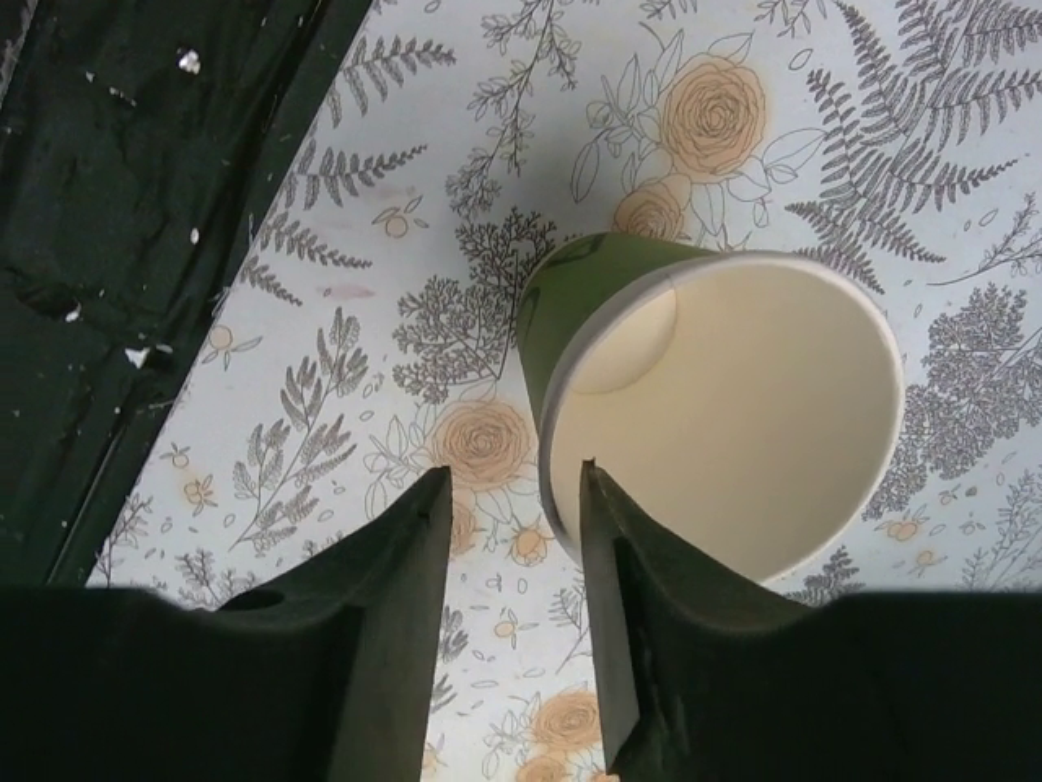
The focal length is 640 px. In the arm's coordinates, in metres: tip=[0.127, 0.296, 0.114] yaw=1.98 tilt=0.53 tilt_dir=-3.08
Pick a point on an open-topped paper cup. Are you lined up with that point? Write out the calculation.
Open-topped paper cup: at (728, 382)
Where the gripper would land: (467, 352)
Offset right in the image ≈ 0.078 m
Offset up in the image ≈ 0.002 m
Image right, in the arm's axes = (cos(yaw), sin(yaw)) = (cos(1.98), sin(1.98)) = (-0.398, 0.917)
Image up, in the arm's axes = (-sin(yaw), cos(yaw)) = (-0.917, -0.398)
Move = offset right * image right + offset up * image up = 0.078 * (-0.398, 0.917) + 0.002 * (-0.917, -0.398) = (-0.033, 0.071) m
Goal = tip + move = (0.127, 0.296) + (-0.033, 0.071) = (0.094, 0.367) m
Length of the move = sqrt((-0.033)^2 + 0.071^2) = 0.078 m
Lined up (within 0.02 m)? 0.078 >= 0.02, so no
